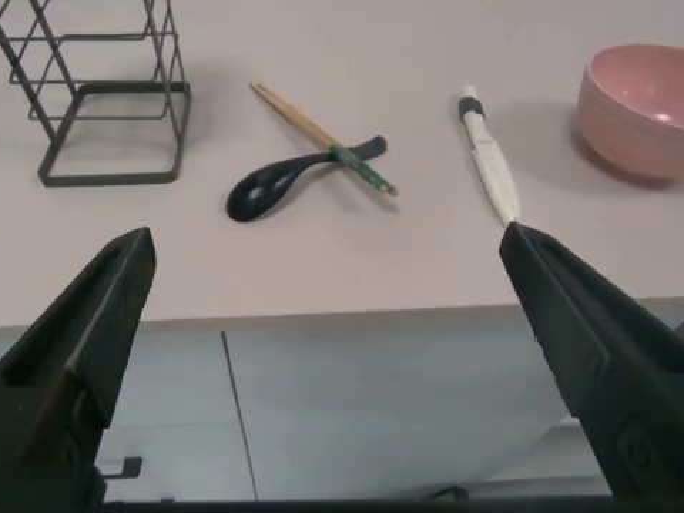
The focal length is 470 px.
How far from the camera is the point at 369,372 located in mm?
444

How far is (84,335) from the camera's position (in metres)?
0.083

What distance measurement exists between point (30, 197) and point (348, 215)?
26.6 centimetres

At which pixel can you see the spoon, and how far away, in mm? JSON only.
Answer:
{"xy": [287, 174], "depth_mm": 368}

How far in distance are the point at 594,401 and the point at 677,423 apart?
19 mm

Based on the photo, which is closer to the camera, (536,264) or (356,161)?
(536,264)

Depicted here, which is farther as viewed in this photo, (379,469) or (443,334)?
(379,469)

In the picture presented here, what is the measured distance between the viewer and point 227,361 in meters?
0.387

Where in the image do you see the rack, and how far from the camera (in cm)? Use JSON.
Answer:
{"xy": [99, 86], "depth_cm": 45.9}

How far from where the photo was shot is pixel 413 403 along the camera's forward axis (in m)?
0.529

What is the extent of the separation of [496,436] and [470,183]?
0.440 metres

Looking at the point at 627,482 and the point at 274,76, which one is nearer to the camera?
the point at 627,482

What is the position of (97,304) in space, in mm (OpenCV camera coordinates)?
(-51, 10, 91)

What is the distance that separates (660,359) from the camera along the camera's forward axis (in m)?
0.088

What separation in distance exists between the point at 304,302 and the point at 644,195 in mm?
333

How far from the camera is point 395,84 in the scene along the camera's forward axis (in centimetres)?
53.0

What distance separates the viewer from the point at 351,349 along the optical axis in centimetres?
39.7

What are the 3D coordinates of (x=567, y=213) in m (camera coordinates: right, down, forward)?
(0.191, -0.037, 0.413)

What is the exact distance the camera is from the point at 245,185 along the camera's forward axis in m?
0.358
